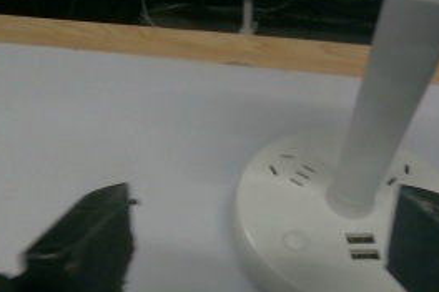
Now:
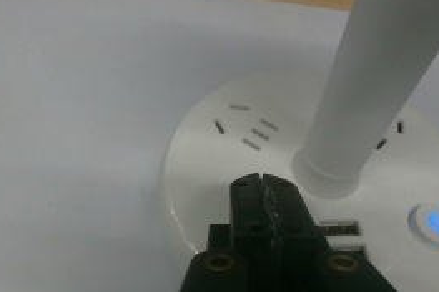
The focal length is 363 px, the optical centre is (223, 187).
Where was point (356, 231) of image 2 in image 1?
[372, 241]
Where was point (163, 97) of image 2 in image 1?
[229, 149]
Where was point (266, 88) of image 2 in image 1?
[306, 143]
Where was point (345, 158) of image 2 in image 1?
[361, 190]
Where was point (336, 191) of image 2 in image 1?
[357, 213]
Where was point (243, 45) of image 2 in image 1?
[288, 109]
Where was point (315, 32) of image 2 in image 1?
[344, 97]
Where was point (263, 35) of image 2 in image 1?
[303, 101]
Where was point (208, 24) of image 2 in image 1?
[260, 93]
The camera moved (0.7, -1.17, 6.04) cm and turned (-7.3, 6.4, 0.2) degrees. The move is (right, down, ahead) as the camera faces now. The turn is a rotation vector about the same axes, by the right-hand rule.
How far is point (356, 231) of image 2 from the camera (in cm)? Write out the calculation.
Same point in image 1: (372, 241)
Lens distortion: small
Without the rotation = (372, 241) rotated by (7.3, -6.4, -0.2) degrees = (325, 193)
Parallax in y = 193 - 231 = -38 px
Pixels from centre = 193 - 187 = 6 px
Depth = (focal length * move down - pixels from centre * move ahead) / parallax = (363 * (-1.17) - 6 * 6.04) / (-38) = (-424.71 - 36.24) / (-38) = -460.95 / (-38) = 12.1 cm
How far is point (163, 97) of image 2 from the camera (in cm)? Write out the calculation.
Same point in image 1: (229, 149)
Lens distortion: small
Without the rotation = (229, 149) rotated by (7.3, -6.4, -0.2) degrees = (188, 101)
Parallax in x = 188 - 163 = 25 px
Pixels from centre = 188 - 223 = -35 px
Depth = (focal length * move right - pixels from centre * move ahead) / parallax = (363 * 0.7 - (-35) * 6.04) / 25 = (254.1 - (-211.4)) / 25 = 465.5 / 25 = 18.6 cm
